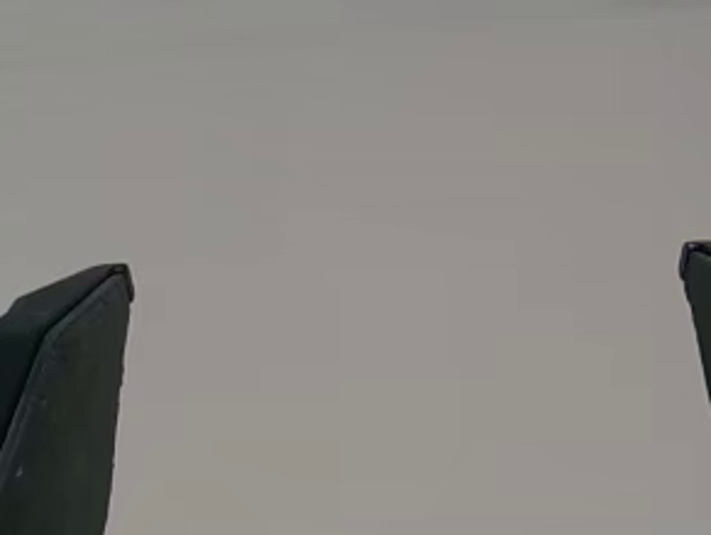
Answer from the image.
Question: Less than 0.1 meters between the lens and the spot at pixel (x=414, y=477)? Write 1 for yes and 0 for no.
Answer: 0

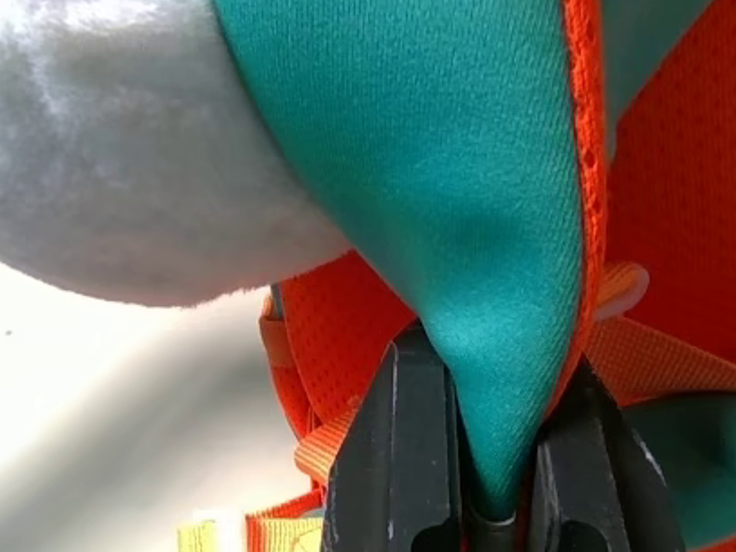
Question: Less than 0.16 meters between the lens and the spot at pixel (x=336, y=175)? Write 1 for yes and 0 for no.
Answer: 1

